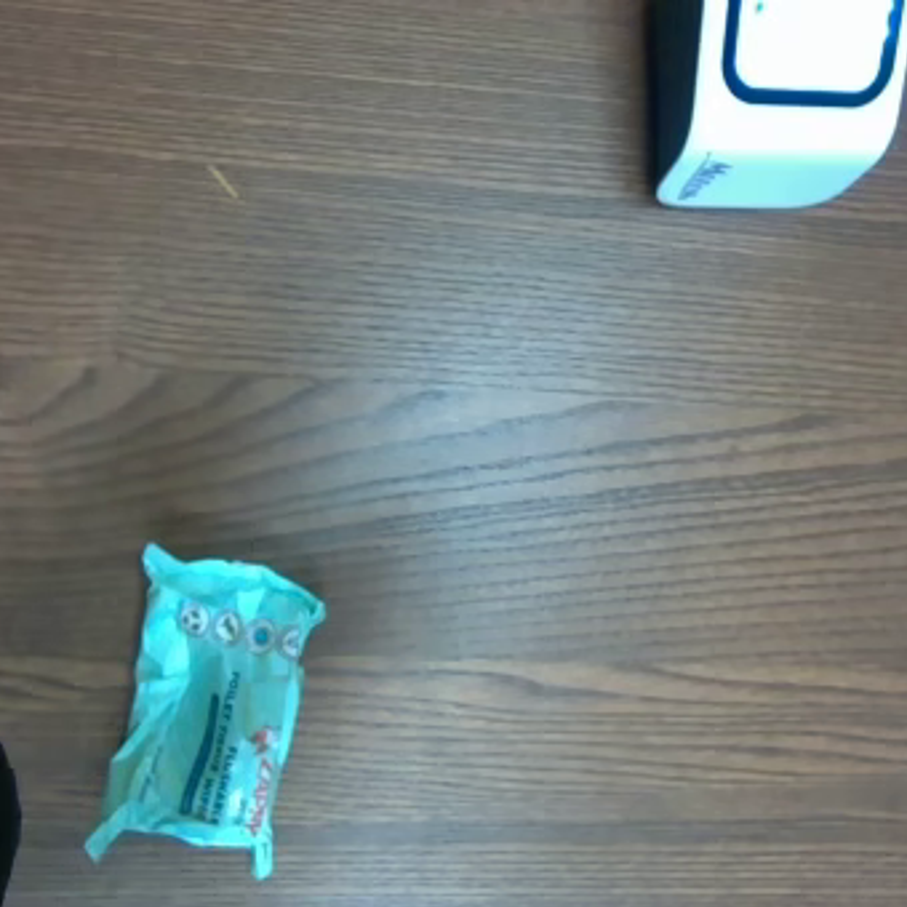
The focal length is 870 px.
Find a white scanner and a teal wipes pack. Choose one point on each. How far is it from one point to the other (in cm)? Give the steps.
White scanner: pixel (774, 70), depth: about 33.7 cm
Teal wipes pack: pixel (230, 614), depth: about 35.1 cm
Offset across the image: about 30.5 cm
Depth offset = 35.1 - 33.7 = 1.4 cm
Total distance = sqrt(offset across the image^2 + depth offset^2) = sqrt(30.5^2 + 1.4^2) = 30.5 cm
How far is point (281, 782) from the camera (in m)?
0.375
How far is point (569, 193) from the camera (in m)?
0.394
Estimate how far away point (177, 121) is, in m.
0.368
